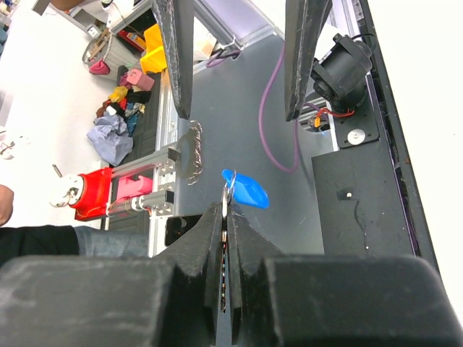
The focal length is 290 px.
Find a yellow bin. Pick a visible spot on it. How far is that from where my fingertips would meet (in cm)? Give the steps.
Where the fingertips would meet: at (224, 208), depth ~ 14.9 cm
Yellow bin: at (155, 47), depth ~ 89.9 cm
Ahead = object depth - fingertip depth = 89.9 - 14.9 = 75.0 cm
Right of the fingertips ~ -23.2 cm
Down from the fingertips ~ -41.7 cm
Distance = sqrt(ahead**2 + right**2 + down**2) = sqrt(75.0**2 + (-23.2)**2 + (-41.7)**2) = 88.9 cm
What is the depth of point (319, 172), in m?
0.529
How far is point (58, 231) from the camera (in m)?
0.927
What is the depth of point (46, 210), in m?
1.934
